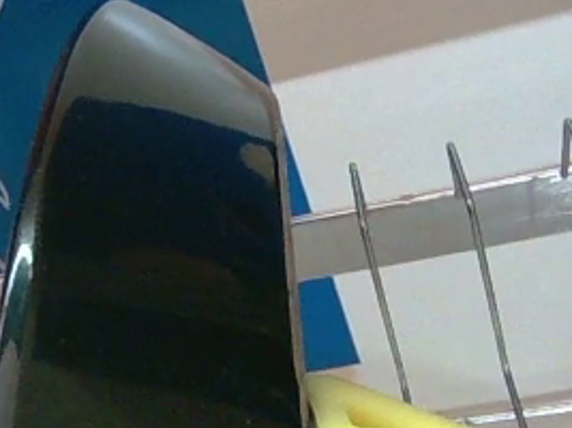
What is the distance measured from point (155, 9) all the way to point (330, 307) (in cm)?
20.7

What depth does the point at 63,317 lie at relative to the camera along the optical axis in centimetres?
7.2

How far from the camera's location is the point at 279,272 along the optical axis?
87 millimetres

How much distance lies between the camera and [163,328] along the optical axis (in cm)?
7.7

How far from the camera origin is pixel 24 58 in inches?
12.82

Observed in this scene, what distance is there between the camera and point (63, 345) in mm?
71

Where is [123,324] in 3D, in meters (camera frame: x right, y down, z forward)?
(-0.015, 0.010, 0.075)

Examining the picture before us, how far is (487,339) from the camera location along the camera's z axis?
0.493 metres

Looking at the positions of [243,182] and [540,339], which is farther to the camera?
[540,339]

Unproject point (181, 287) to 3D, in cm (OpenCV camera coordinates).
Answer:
(-1.0, 0.7, 8.0)

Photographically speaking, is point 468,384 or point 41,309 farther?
point 468,384

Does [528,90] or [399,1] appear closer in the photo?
[399,1]

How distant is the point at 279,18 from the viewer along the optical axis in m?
0.325

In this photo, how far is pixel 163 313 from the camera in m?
0.078

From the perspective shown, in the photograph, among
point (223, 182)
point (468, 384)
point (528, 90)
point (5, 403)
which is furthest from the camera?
point (468, 384)

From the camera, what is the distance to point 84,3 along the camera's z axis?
0.310m

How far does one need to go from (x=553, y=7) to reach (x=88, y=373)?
0.305 meters

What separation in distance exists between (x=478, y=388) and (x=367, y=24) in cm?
27.3

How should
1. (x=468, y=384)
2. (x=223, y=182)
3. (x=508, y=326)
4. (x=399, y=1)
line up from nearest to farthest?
(x=223, y=182) < (x=399, y=1) < (x=508, y=326) < (x=468, y=384)

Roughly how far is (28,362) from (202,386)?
1.6 centimetres

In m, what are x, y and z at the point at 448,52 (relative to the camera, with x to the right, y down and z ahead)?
(0.065, -0.065, 0.346)

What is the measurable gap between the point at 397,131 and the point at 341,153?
26 millimetres
